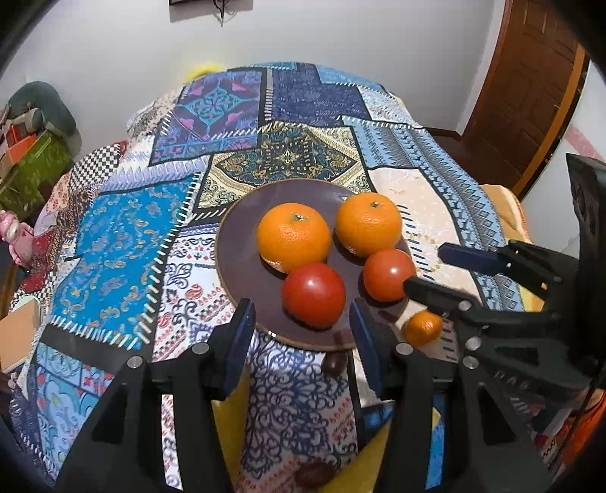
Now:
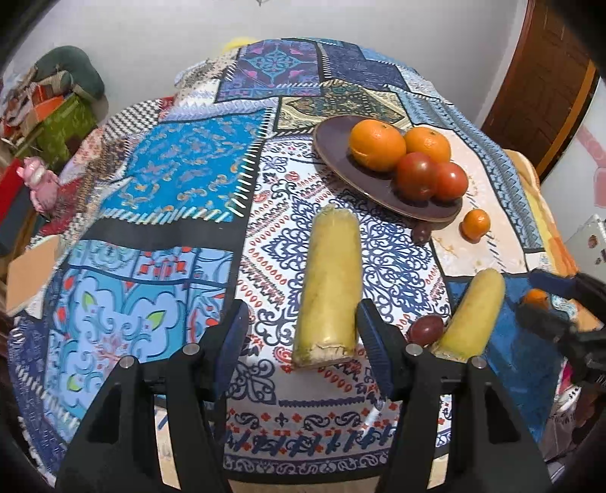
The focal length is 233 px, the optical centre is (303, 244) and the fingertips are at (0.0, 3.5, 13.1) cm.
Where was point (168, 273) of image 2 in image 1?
[101, 391]
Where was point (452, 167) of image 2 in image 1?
[395, 257]
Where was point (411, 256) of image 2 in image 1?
[315, 394]
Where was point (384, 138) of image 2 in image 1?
[296, 236]
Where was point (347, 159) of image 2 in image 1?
[258, 256]
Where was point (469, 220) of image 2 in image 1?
[413, 327]
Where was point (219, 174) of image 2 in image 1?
[132, 285]
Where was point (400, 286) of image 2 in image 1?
[295, 429]
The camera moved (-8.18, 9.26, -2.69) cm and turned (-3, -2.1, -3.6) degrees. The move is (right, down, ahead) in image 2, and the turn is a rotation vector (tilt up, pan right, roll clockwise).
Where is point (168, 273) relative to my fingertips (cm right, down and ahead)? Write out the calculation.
Same point in image 1: (101, 391)
Lens distortion: too large to triangulate
Estimated depth ~ 15.5 cm
Right of the camera ~ -10.3 cm
Down from the camera ~ 2.2 cm
From the fingertips = (right, down, depth) - fingertips = (-10.3, 2.2, 15.5) - (0.0, 3.5, 13.1) = (-10.3, -1.3, 2.4) cm
Between the fingers? no
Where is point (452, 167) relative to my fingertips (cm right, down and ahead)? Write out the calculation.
Same point in image 1: (395, 257)
Lens distortion: too large to triangulate
Estimated depth ~ 20.6 cm
Right of the camera ~ 16.2 cm
Down from the camera ~ -8.4 cm
From the fingertips = (right, down, depth) - fingertips = (16.2, -8.4, 20.6) - (0.0, 3.5, 13.1) = (16.2, -11.9, 7.5) cm
Between the fingers? no
